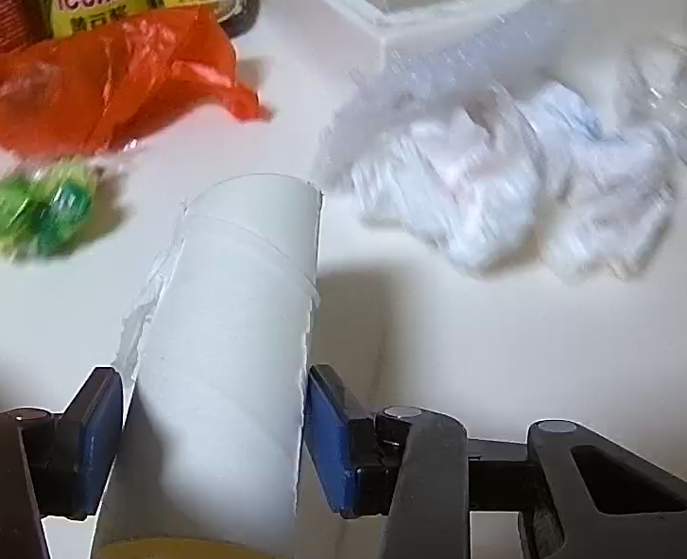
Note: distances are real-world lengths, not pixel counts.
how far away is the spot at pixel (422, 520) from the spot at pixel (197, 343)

6.9 centimetres

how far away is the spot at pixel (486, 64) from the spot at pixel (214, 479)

21.0 centimetres

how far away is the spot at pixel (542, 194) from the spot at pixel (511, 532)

12.7 centimetres

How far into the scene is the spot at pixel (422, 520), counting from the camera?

7.4 centimetres

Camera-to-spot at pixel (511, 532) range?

17.9 centimetres

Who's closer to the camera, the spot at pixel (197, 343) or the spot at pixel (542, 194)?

the spot at pixel (197, 343)

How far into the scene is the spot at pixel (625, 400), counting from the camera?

22.2 centimetres

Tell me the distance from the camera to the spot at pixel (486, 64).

26.8 centimetres

